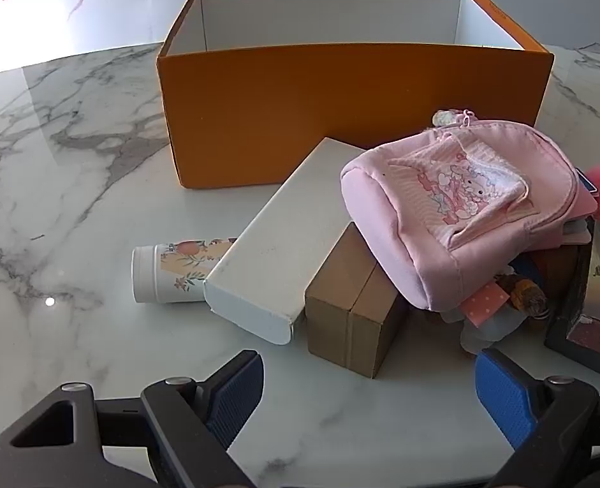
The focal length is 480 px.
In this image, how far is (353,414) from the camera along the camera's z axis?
0.25 m

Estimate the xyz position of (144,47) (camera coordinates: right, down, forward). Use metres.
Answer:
(-0.230, -0.277, 0.616)

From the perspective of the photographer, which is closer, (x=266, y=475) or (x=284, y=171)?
(x=266, y=475)

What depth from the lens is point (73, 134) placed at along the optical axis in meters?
0.47

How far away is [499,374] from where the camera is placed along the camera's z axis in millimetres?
113

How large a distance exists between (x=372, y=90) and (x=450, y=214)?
0.15 metres

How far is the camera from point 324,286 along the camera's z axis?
23.8cm

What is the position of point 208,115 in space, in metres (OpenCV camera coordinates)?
(-0.068, -0.093, 0.334)

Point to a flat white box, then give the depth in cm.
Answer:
(284, 243), 28.2 cm

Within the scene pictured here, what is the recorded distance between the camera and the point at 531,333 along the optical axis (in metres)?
0.28

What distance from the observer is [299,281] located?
26.1 centimetres

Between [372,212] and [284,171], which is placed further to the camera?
[284,171]

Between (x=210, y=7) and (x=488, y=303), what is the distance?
42.4 cm

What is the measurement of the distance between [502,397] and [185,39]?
0.39 metres

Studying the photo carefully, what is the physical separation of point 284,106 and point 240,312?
0.511 feet

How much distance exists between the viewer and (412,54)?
30.6 cm

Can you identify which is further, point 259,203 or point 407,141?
point 259,203

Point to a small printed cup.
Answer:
[172,266]

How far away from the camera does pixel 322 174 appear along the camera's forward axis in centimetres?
32.5

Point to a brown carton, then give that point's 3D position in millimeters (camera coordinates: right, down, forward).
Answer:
(353,311), at (25, 32, 226)
